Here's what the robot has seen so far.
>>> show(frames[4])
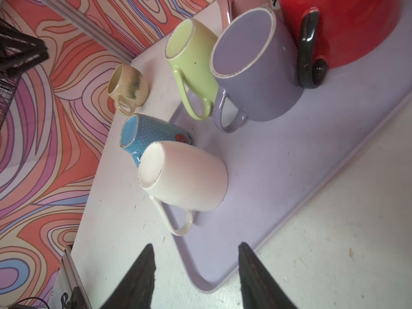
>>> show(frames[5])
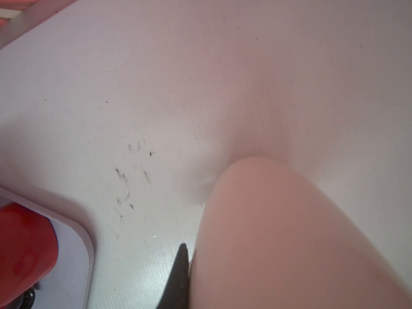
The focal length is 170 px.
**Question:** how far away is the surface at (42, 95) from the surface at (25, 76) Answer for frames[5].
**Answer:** 1.1 inches

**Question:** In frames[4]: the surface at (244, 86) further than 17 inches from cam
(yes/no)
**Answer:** no

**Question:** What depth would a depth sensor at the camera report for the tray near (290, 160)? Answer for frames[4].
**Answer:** 7.9 inches

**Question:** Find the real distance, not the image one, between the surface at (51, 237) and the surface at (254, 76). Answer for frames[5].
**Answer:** 9.9 inches

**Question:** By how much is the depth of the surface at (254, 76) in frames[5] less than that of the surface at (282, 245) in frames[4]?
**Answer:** 1.9 inches

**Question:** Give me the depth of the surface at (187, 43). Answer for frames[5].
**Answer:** 5.5 inches

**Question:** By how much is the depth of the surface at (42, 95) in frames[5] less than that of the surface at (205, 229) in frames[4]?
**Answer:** 3.2 inches

